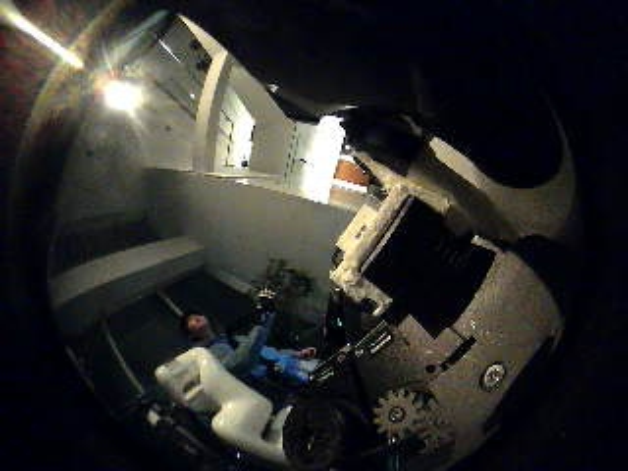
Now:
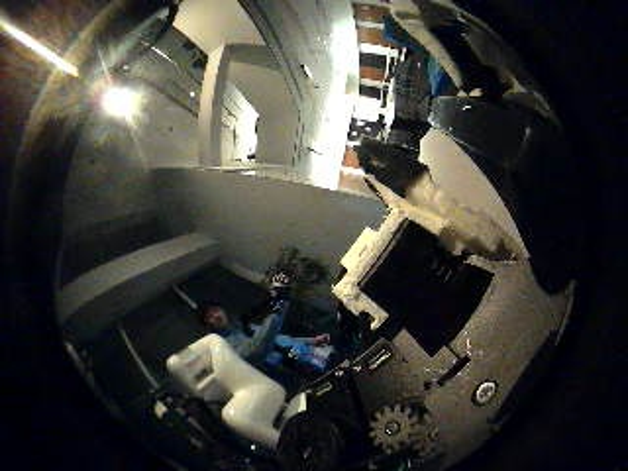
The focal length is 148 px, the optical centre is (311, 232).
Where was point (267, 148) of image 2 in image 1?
[261, 157]
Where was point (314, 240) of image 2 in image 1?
[303, 252]
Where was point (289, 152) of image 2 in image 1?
[282, 163]
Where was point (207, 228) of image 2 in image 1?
[195, 234]
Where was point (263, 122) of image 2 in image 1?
[259, 130]
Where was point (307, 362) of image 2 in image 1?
[292, 375]
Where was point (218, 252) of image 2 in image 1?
[205, 259]
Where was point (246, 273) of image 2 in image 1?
[232, 283]
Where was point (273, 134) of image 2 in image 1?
[268, 143]
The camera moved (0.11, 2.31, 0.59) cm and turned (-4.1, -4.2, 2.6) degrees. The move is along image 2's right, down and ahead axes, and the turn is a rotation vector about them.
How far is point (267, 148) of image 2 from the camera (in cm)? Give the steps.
Same point in image 1: (261, 157)
Lens distortion: too large to triangulate
Estimated depth: about 343.1 cm
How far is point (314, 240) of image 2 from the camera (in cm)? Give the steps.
Same point in image 1: (303, 252)
Lens distortion: small
Without the rotation = (303, 252) rotated by (4.1, 4.2, -2.6) degrees = (315, 241)
Parallax in x = 315 - 314 = 1 px, too small to triangulate
Estimated depth: about 205.9 cm
